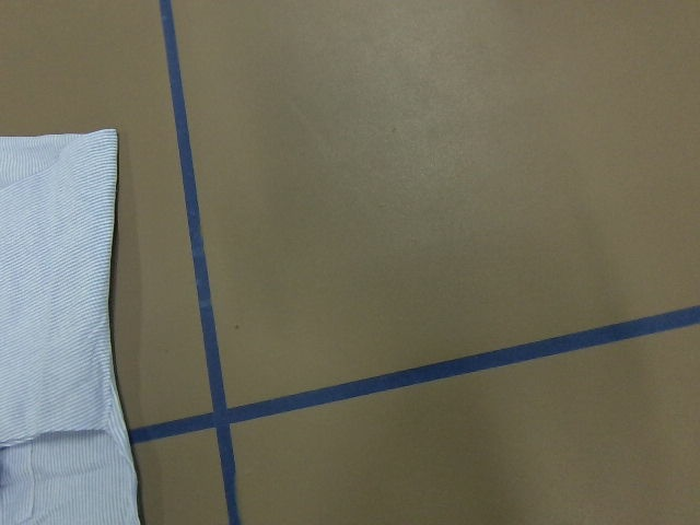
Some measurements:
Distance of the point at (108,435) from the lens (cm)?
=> It's roughly 35.2 centimeters from the lens.
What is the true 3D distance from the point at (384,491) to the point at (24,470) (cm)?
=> About 25.5 centimeters.
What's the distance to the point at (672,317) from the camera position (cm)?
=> Roughly 29.6 centimeters.
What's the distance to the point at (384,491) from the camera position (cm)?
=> Around 31.1 centimeters.
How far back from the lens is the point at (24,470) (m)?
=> I'd say 0.355 meters.
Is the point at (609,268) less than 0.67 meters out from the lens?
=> yep
